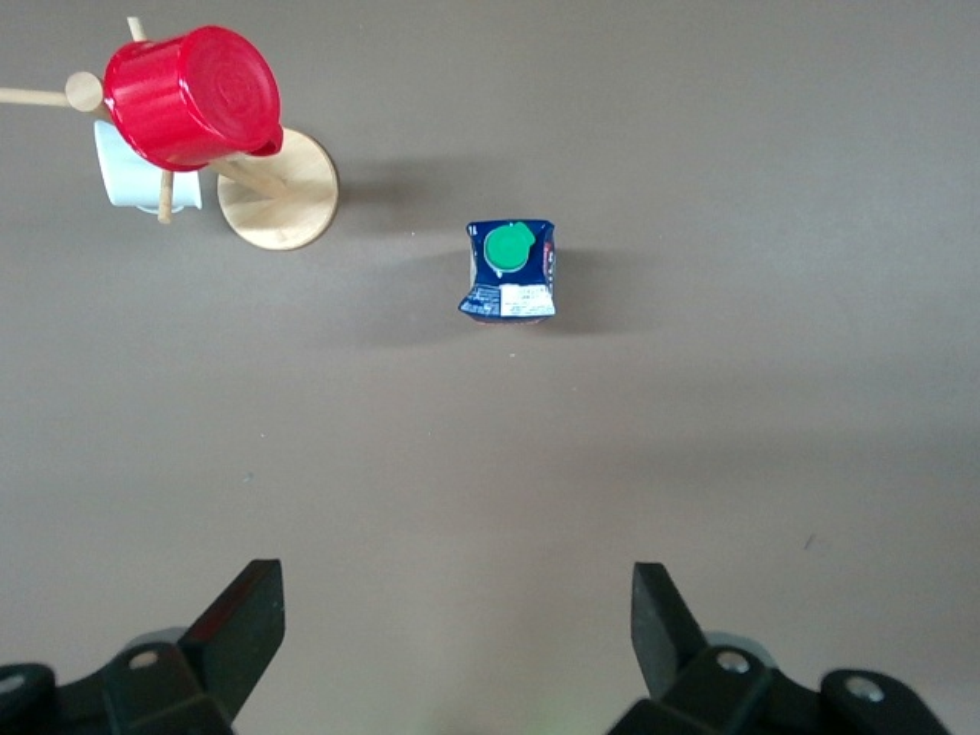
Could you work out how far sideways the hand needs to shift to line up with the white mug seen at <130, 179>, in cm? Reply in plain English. The arm's lateral step to align the jaws with the white mug seen at <130, 179> is 26.6 centimeters left.
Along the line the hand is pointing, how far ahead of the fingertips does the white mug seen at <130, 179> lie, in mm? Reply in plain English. The axial distance from the jaws to the white mug seen at <130, 179> is 298 millimeters.
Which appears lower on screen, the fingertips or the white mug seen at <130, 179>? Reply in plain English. The fingertips are lower in the photo.
